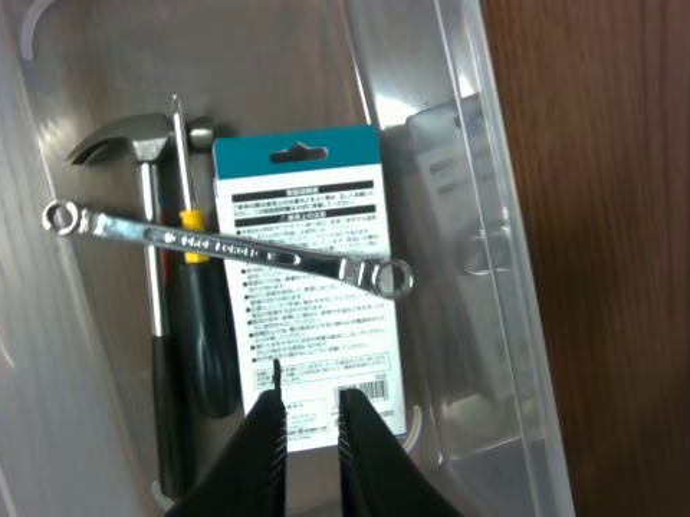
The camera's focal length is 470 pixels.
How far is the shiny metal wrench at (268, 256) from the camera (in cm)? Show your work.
True size ≈ 17.8 cm
Endpoints: (42, 217), (413, 282)
Size in pixels = √((413 − 42)² + (282 − 217)²) = 377 px
Distance = focal length × true size ÷ size in pixels = 470 × 17.8 ÷ 377 = 22.2 cm
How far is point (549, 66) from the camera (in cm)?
24.8
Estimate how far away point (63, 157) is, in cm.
22.3
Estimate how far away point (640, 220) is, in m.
0.262
